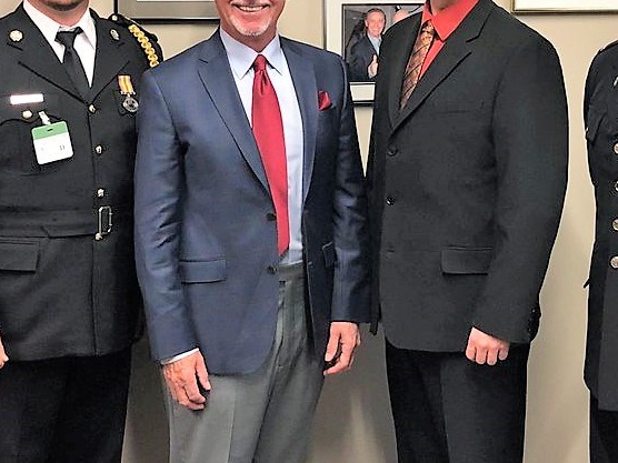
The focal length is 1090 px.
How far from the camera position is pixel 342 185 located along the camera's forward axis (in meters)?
2.26

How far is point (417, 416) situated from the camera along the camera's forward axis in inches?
89.5

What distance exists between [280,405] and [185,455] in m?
0.21

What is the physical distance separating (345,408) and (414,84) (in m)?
0.95

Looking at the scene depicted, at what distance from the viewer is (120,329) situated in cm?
224

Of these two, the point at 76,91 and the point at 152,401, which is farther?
the point at 152,401

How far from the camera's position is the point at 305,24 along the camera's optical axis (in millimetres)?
2612

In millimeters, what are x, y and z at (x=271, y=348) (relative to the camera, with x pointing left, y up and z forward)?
(73, -230, 2158)

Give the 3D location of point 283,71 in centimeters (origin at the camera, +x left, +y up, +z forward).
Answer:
(5, 32, 220)

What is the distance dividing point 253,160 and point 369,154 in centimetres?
32

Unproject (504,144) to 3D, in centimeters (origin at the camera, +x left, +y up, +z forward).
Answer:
(-37, 16, 204)

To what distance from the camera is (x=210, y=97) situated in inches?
83.1

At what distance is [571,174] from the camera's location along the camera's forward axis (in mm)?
2689

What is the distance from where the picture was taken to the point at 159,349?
6.89 feet

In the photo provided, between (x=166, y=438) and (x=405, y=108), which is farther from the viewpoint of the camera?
(x=166, y=438)

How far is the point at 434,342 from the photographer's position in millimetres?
2128

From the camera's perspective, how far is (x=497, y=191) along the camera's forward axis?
208cm

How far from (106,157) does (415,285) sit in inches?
26.2

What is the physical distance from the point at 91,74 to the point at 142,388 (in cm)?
86

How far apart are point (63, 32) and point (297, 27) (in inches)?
24.7

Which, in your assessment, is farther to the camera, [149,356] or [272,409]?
[149,356]
